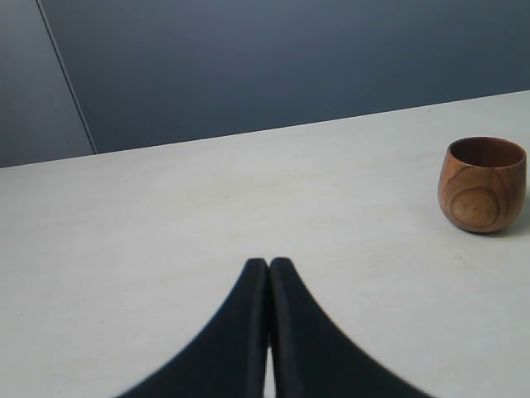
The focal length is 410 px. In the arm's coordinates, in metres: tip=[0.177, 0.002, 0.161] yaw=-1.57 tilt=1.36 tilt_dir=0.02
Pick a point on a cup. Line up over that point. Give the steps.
Cup: pixel (483, 184)
Where the gripper would land: below the picture
Offset right in the picture ≈ 0.183 m
Offset up in the picture ≈ 0.221 m
Picture right, in the arm's axes = (cos(yaw), sin(yaw)) = (cos(-1.57), sin(-1.57)) = (0.001, -1.000)
Picture up, in the arm's axes = (-sin(yaw), cos(yaw)) = (1.000, 0.001)
Move = offset right × picture right + offset up × picture up = 0.183 × (0.001, -1.000) + 0.221 × (1.000, 0.001) = (0.221, -0.183) m
New position = tip + move = (0.177, 0.002) + (0.221, -0.183) = (0.398, -0.181) m
Length of the move = √(0.221² + (-0.183)²) = 0.287 m
Lined up to begin with (within 0.02 m)? 0.287 ≥ 0.02, so no
